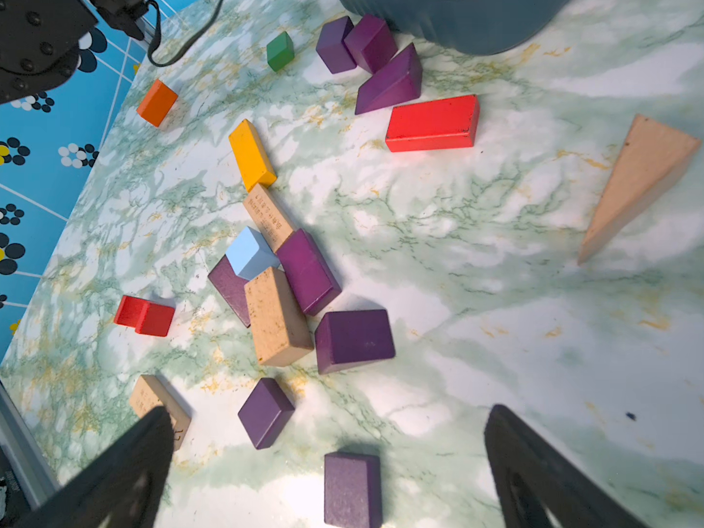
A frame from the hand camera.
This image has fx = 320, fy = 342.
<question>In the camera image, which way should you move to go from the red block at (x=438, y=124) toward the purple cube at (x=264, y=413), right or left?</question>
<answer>Left</answer>
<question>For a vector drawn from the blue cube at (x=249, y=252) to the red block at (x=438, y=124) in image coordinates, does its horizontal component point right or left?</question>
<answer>Right</answer>
